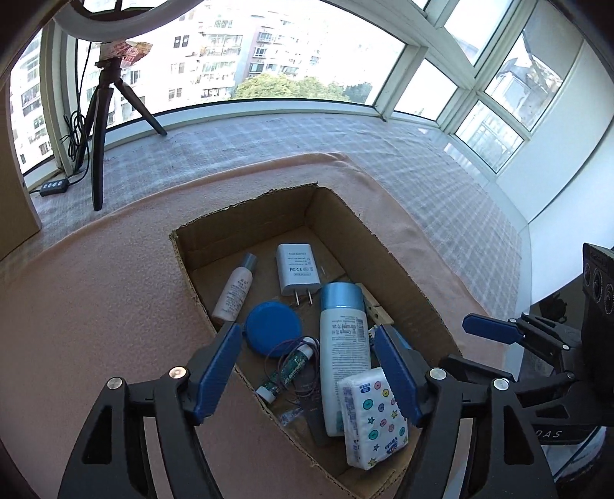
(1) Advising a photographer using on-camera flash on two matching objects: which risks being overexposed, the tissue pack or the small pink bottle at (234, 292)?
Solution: the tissue pack
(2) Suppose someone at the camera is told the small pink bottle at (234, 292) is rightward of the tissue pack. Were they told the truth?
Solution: no
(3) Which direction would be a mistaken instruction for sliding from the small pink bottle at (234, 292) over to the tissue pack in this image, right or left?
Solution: left
